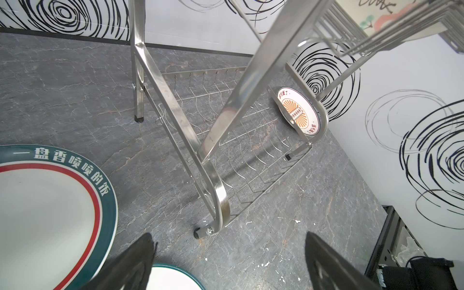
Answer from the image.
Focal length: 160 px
tool tip to the green-rimmed plate seen at (50, 213) = 25 centimetres
